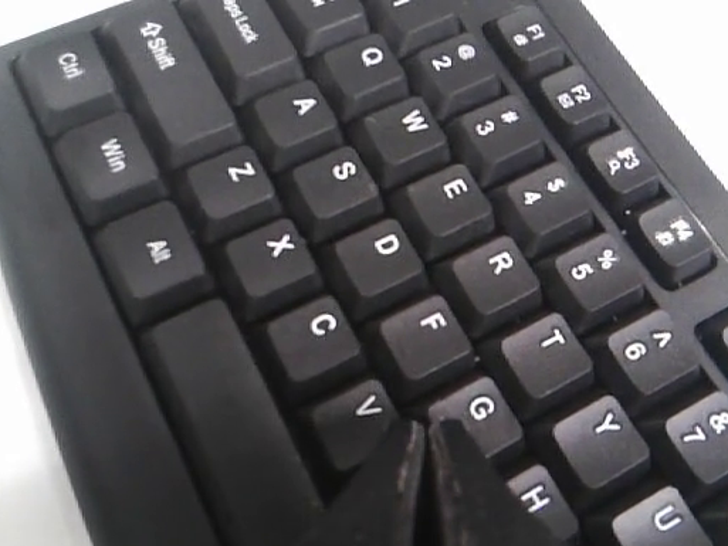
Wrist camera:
**Question:** Under 1.2 inches from my fingertips to the keyboard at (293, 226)?
**Answer:** no

